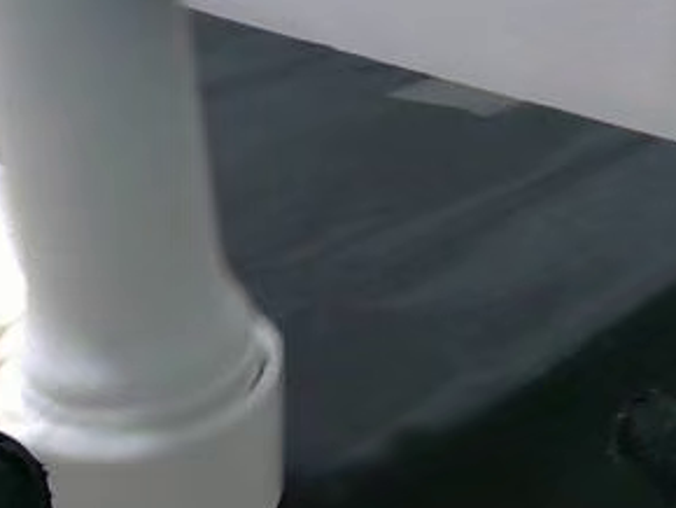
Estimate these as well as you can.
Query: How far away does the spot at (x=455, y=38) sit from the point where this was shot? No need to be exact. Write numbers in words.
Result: Fifty-seven centimetres.
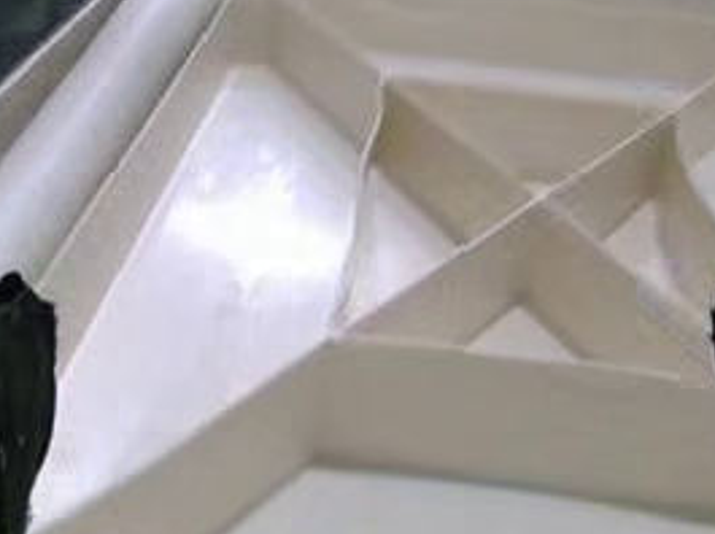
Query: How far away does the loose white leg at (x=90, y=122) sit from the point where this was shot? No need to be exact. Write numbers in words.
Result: Thirty-two centimetres.
